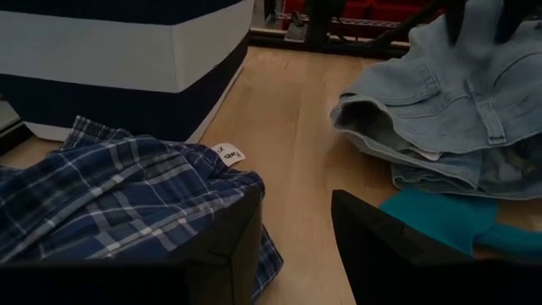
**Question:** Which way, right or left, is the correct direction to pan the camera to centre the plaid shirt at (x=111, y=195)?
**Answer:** left

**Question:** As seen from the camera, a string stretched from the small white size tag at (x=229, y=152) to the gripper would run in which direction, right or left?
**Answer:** right

